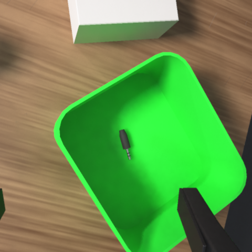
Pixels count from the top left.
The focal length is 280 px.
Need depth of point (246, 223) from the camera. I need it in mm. about 1362 mm
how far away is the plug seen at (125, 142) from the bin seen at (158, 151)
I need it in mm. about 47 mm
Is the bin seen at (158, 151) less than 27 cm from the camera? nope
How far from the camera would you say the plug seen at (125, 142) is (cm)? about 32.3 cm
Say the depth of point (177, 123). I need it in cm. about 35.2 cm
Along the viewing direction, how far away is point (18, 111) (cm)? about 30.3 cm
